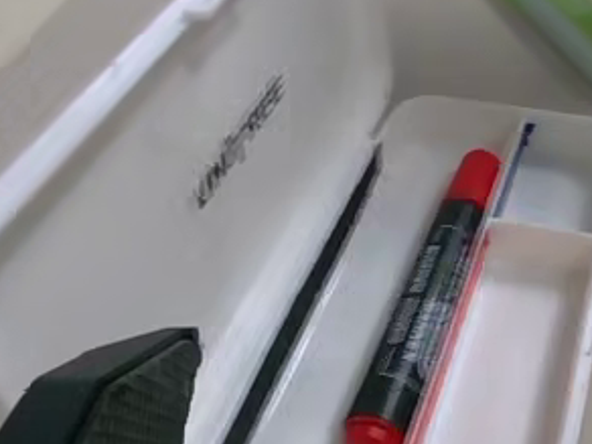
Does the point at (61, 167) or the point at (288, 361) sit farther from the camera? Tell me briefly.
the point at (288, 361)
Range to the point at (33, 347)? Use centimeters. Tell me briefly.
Somewhere near 13.9 cm.
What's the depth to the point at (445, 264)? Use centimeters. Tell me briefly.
Somewhere near 22.4 cm.
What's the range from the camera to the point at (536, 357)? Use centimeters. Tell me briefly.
21.3 cm, roughly.
